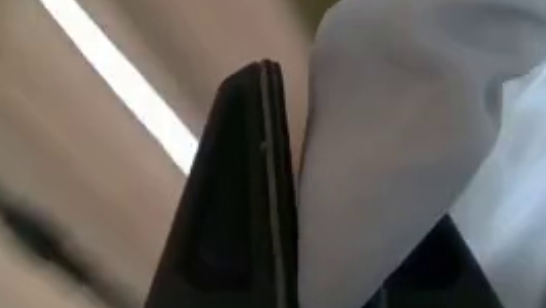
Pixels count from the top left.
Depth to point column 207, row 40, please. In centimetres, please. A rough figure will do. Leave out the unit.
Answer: 72
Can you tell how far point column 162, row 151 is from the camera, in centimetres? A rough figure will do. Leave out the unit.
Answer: 80
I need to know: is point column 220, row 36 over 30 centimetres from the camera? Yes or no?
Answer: Yes.
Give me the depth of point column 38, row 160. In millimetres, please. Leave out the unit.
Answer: 718
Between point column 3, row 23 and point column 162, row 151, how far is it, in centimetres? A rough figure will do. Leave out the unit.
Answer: 26
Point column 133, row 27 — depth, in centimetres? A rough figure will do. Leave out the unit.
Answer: 66
